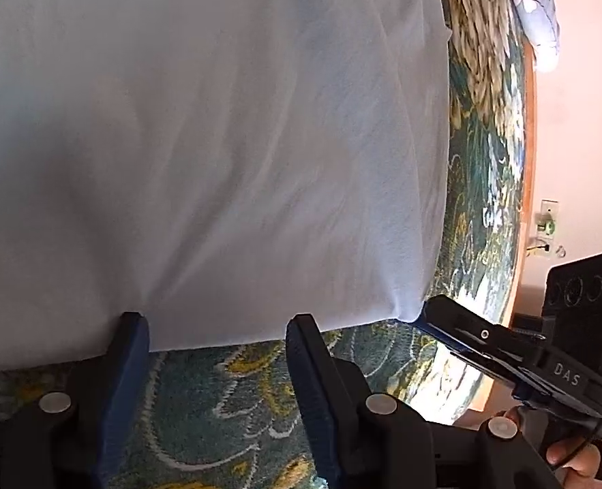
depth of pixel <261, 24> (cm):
12.5
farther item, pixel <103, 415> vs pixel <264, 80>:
pixel <264, 80>
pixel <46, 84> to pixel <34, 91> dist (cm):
0.4
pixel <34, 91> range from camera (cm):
7.5
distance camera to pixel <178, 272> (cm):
12.1
